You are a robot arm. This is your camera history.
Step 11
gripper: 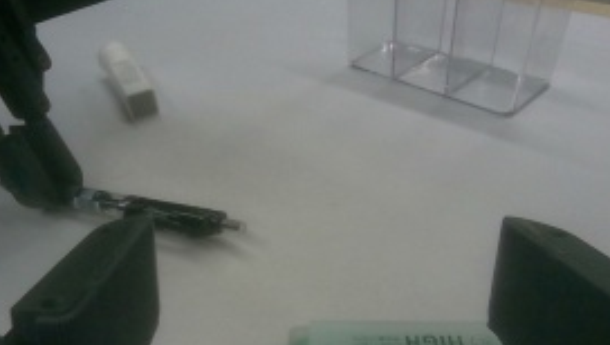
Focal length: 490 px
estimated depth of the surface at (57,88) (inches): 14.7
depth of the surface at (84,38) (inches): 17.9
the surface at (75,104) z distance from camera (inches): 13.8
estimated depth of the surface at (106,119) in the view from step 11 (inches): 13.0
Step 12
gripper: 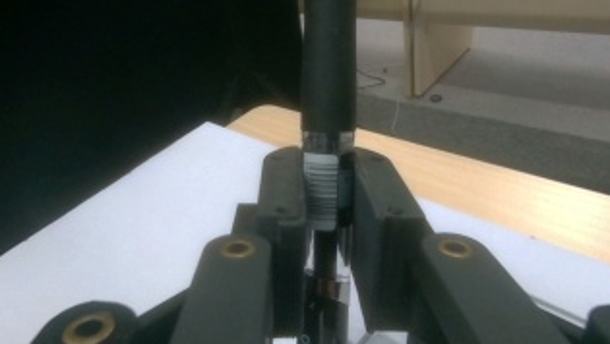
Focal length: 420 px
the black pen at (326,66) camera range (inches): 3.7
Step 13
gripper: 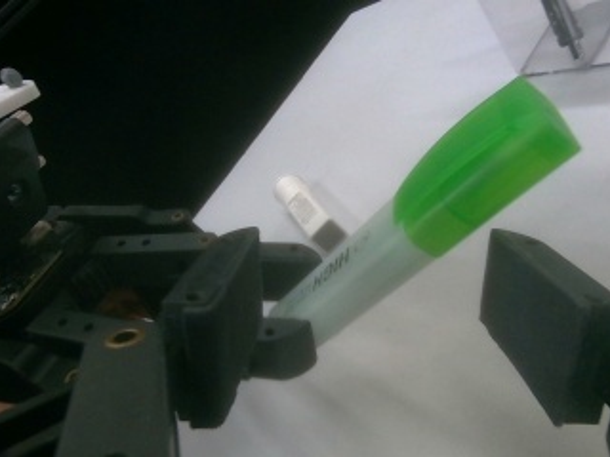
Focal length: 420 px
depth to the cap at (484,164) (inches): 3.4
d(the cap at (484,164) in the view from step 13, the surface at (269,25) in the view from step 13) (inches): 49.8
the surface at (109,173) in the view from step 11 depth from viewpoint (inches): 10.9
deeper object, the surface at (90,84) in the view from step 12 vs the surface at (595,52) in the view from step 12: surface at (595,52) in the view from step 12
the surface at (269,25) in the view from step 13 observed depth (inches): 47.5
